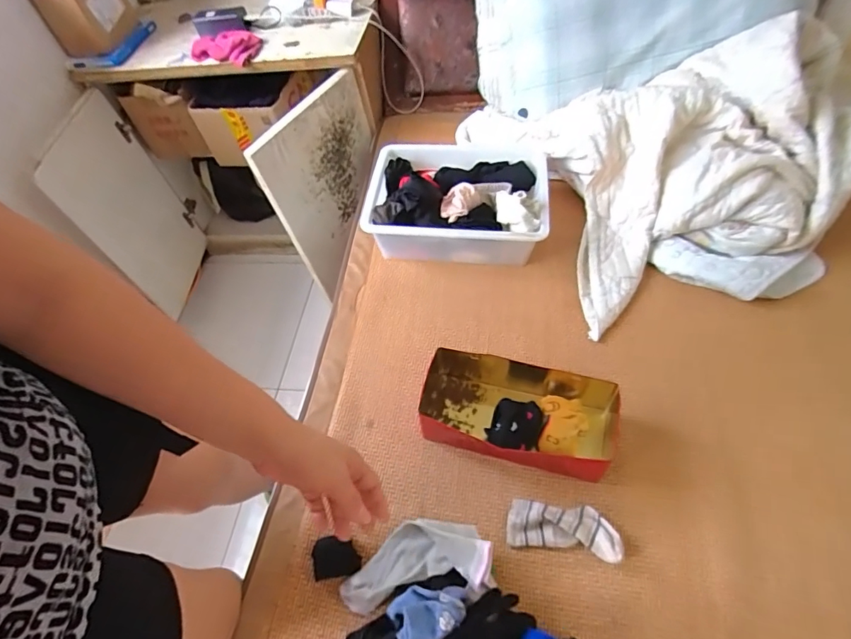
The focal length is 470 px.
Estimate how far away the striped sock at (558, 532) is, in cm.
65.8
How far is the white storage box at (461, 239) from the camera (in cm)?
101.3
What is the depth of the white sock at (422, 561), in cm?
61.9
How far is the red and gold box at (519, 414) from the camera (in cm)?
74.3
